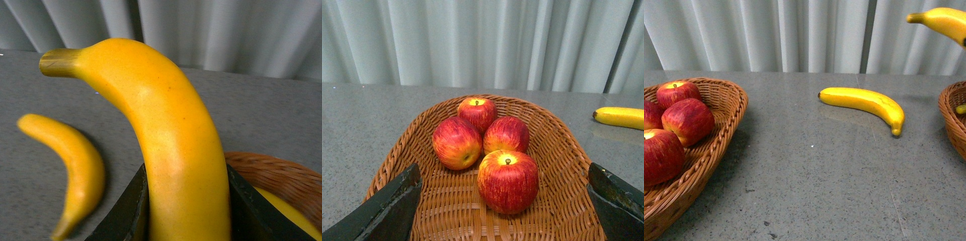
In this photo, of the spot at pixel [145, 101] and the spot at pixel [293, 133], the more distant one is the spot at pixel [293, 133].
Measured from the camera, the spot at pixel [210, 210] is 7.0 cm away.
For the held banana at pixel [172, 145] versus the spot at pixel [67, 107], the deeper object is the spot at pixel [67, 107].
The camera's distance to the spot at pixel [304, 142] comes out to 26.7 cm.
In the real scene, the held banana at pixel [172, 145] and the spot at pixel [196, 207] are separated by 2.3 cm, point to point.
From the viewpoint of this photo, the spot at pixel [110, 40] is 9.4 cm away.
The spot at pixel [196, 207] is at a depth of 6.9 cm.
